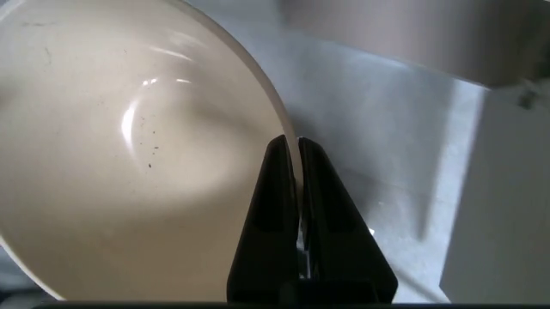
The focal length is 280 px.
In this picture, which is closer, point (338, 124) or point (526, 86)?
point (526, 86)

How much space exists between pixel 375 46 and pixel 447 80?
15.1 cm

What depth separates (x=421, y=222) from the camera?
64.4 centimetres

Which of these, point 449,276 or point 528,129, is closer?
point 528,129

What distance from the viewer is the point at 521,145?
39.1 cm

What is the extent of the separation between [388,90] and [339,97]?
0.330ft

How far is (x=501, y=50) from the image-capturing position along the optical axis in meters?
0.475

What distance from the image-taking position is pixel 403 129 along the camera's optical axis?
1.981ft

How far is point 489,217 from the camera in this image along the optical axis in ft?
1.420

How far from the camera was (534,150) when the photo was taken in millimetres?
367

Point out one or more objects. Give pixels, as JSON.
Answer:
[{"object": "bowl", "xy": [128, 146]}]

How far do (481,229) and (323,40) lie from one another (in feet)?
1.388

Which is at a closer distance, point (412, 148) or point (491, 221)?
point (491, 221)

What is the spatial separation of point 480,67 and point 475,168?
0.178 meters

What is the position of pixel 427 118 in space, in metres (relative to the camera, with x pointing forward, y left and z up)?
(0.590, -0.320, 0.076)

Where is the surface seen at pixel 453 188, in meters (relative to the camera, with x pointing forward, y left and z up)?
(0.609, -0.387, -0.075)

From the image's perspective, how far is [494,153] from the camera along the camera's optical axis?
445 millimetres

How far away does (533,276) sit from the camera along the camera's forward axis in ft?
1.101
